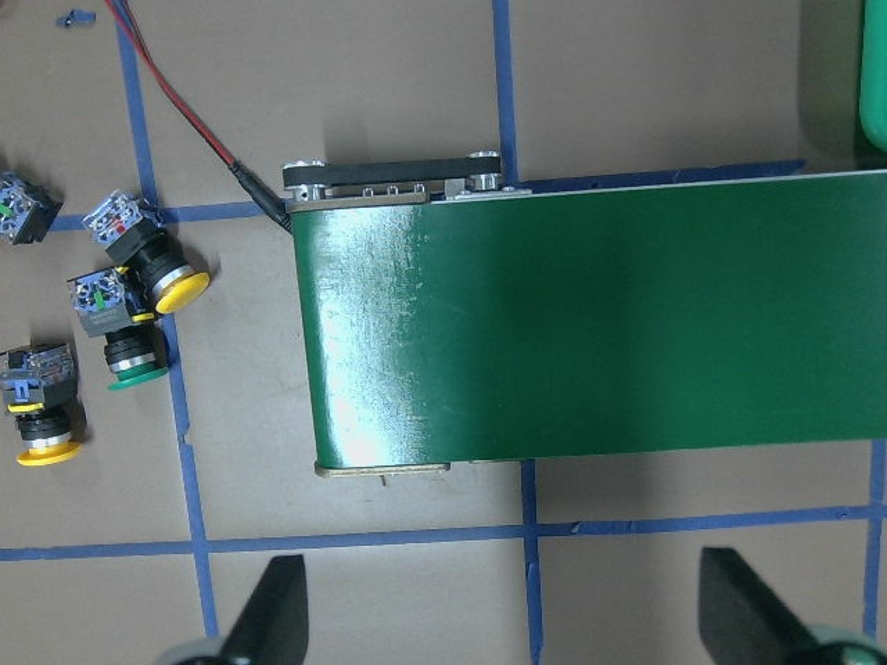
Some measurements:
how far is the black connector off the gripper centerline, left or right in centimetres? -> 13.7 cm left
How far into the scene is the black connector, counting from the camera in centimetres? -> ~41.9 cm
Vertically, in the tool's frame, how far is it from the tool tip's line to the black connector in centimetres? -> 12.0 cm up
